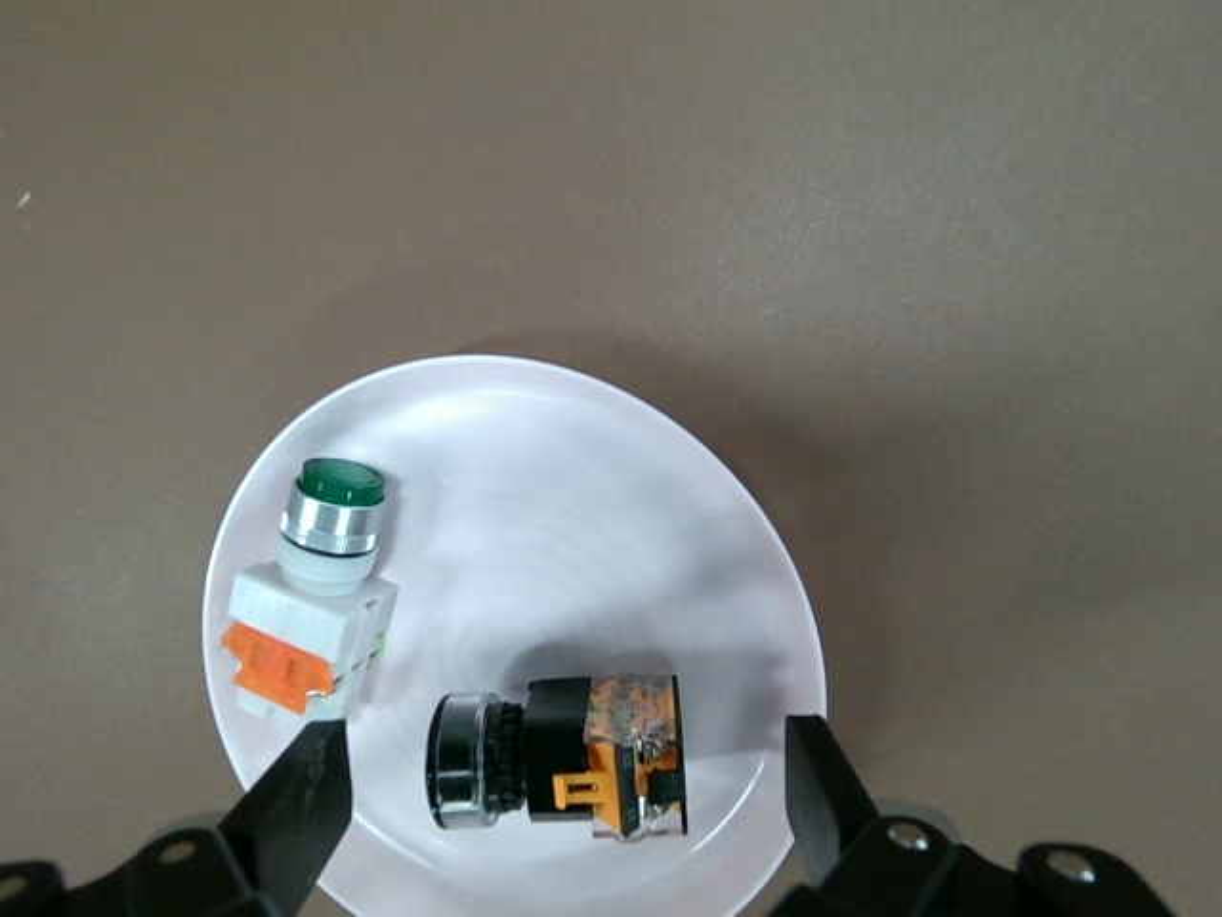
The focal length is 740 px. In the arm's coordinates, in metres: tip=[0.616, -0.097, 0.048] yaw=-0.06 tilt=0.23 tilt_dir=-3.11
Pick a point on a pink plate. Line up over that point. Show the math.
Pink plate: at (573, 497)
Spot straight below the gripper: (619, 639)
Gap right in the picture ~ -0.013 m
Gap up in the picture ~ 0.042 m
Picture right, in the arm's axes = (cos(yaw), sin(yaw)) = (cos(-0.06), sin(-0.06)) = (0.998, -0.060)
Picture up, in the arm's axes = (-sin(yaw), cos(yaw)) = (0.060, 0.998)
Move = gap right * picture right + gap up * picture up = -0.013 * (0.998, -0.060) + 0.042 * (0.060, 0.998) = (-0.010, 0.043) m
Goal = tip + move = (0.616, -0.097) + (-0.010, 0.043) = (0.606, -0.054) m
Length of the move = sqrt((-0.010)**2 + 0.043**2) = 0.044 m
Lined up to begin with (within 0.02 m)? 0.044 >= 0.02, so no
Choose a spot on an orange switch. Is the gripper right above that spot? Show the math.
Orange switch: at (554, 757)
Spot straight below the gripper: (619, 639)
Gap right in the picture ~ -0.010 m
Gap up in the picture ~ -0.020 m
Picture right, in the arm's axes = (cos(yaw), sin(yaw)) = (cos(-0.06), sin(-0.06)) = (0.998, -0.060)
Picture up, in the arm's axes = (-sin(yaw), cos(yaw)) = (0.060, 0.998)
Move = gap right * picture right + gap up * picture up = -0.010 * (0.998, -0.060) + (-0.020) * (0.060, 0.998) = (-0.011, -0.019) m
Goal = tip + move = (0.616, -0.097) + (-0.011, -0.019) = (0.605, -0.116) m
Length of the move = sqrt((-0.011)**2 + (-0.019)**2) = 0.022 m
Lined up (within 0.02 m)? 0.022 >= 0.02, so no
